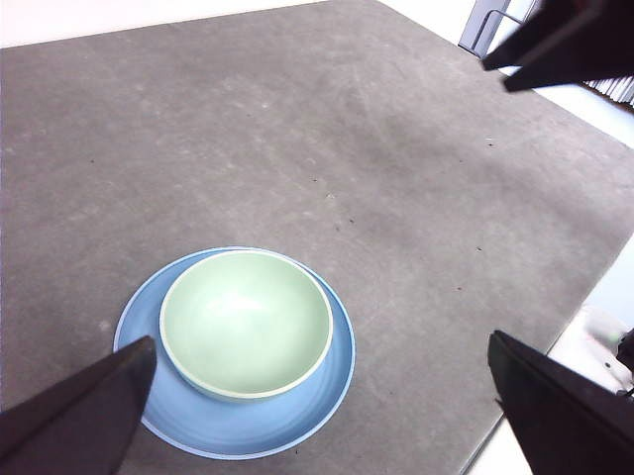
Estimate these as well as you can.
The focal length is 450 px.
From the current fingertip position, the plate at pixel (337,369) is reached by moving 1.0 cm to the right, 16.7 cm down and 21.3 cm forward.
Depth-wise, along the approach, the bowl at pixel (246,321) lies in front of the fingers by 25.6 cm.
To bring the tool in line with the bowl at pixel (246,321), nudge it left.
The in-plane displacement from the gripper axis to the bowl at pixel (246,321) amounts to 7.3 cm to the left and 14.5 cm down.
